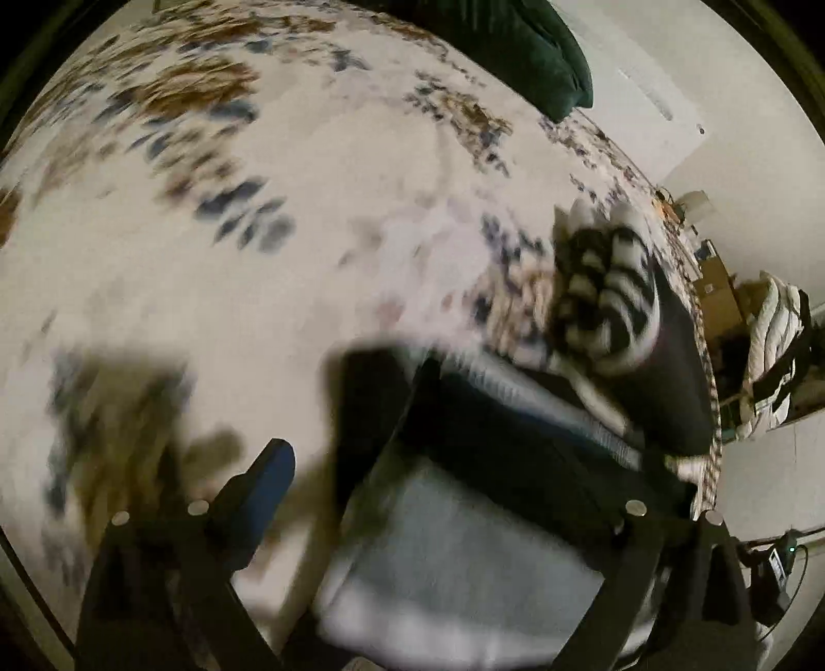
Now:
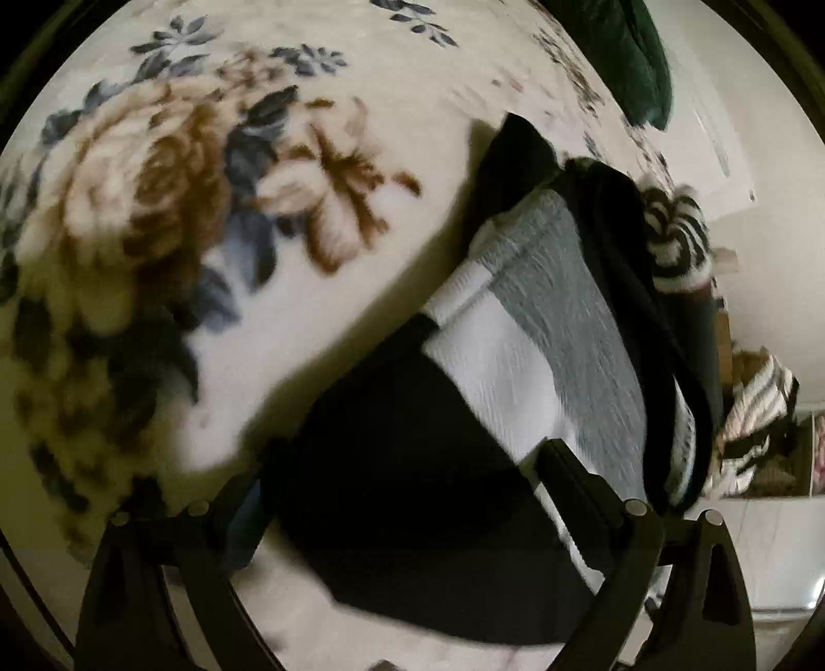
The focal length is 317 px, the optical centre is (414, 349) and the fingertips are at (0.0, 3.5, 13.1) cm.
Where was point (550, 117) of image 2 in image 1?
[426, 251]
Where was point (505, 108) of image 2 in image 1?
[361, 296]
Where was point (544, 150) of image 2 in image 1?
[395, 376]
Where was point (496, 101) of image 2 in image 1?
[349, 293]
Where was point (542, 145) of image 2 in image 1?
[393, 369]
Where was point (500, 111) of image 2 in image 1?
[354, 309]
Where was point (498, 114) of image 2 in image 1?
[349, 324]
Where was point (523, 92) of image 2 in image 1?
[385, 241]
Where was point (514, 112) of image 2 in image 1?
[372, 297]
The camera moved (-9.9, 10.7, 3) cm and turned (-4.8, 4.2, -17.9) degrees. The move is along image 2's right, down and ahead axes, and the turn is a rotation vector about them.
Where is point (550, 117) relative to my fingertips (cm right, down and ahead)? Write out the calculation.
Match in image 1: (426, 251)
Lens distortion: too large to triangulate
Depth by eye ≈ 19.9 cm
Right of the camera ≈ 11.7 cm
Down from the camera ≈ -19.9 cm
Offset = (right, down, depth) − fingertips = (11.7, -19.9, 19.9) − (0.0, 3.5, 13.1) = (11.7, -23.4, 6.8) cm
Between the fingers? no
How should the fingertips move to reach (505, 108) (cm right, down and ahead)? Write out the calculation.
Match in image 1: (361, 296)
Lens distortion: too large to triangulate
Depth by eye ≈ 16.3 cm
Right of the camera ≈ 6.2 cm
Down from the camera ≈ -16.5 cm
Offset = (right, down, depth) − fingertips = (6.2, -16.5, 16.3) − (0.0, 3.5, 13.1) = (6.2, -20.0, 3.2) cm
Between the fingers? no
